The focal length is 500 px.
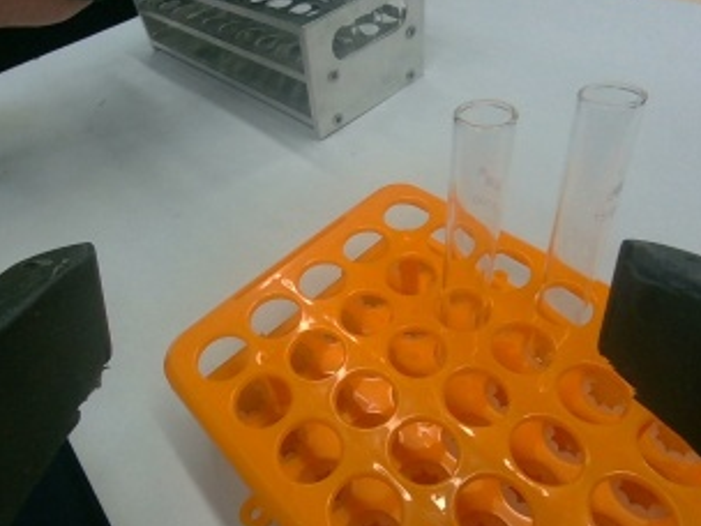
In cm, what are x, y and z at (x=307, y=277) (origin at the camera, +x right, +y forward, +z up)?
(-1.7, 20.3, -0.6)

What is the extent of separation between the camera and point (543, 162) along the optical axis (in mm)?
288

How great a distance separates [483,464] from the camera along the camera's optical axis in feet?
0.437

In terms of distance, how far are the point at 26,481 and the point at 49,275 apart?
0.028m

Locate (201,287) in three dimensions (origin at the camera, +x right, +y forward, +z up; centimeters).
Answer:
(-7.6, 25.2, -1.2)

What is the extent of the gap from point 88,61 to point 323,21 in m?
0.301

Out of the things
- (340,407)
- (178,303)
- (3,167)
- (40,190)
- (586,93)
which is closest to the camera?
(586,93)

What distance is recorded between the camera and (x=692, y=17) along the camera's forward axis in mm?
377

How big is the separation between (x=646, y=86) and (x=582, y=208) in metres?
0.246

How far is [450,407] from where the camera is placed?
0.147m

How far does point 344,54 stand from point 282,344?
21.2cm

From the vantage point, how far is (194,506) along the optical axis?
180mm

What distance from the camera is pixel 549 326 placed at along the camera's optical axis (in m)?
0.159

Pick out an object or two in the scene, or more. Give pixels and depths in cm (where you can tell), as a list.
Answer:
- clear glass test tubes [483, 194]
- orange plastic tube rack [473, 391]: 15.1 cm

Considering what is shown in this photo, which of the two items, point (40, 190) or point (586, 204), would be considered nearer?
point (586, 204)

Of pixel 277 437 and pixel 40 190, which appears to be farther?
pixel 40 190

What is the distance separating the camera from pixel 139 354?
228 millimetres

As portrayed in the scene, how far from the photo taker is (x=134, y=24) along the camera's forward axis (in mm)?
510
